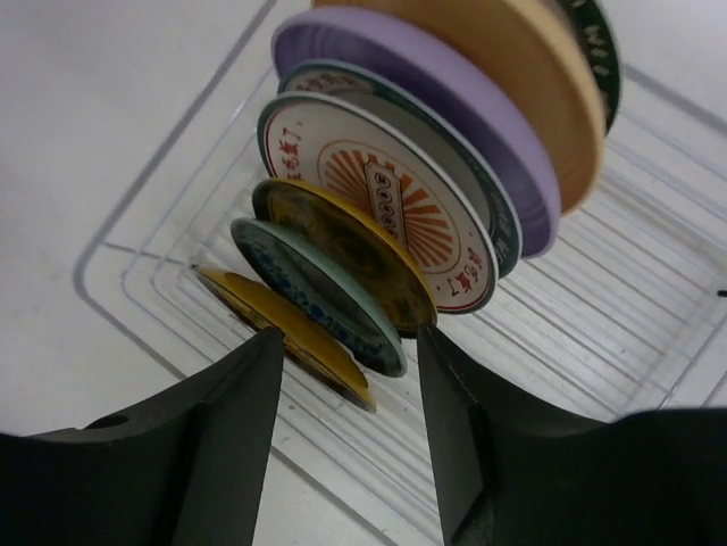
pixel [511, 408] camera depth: 7.9 cm
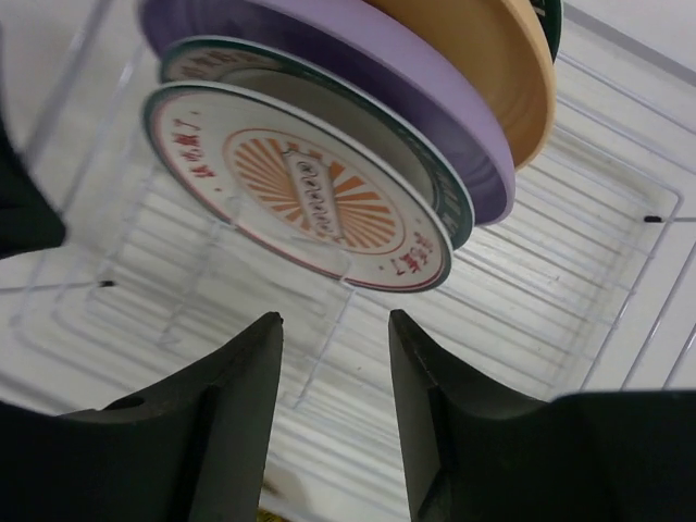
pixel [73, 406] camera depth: 33.4 cm
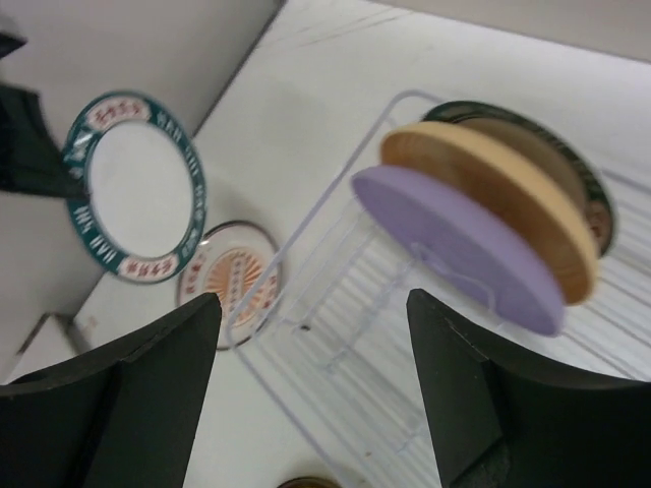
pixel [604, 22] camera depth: 39.6 cm
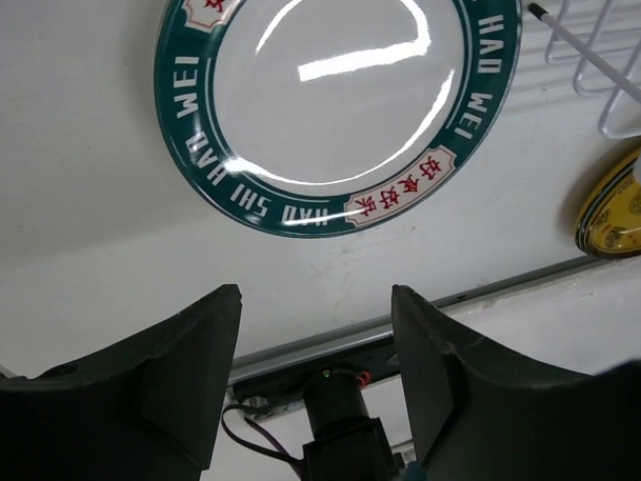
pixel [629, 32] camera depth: 24.3 cm
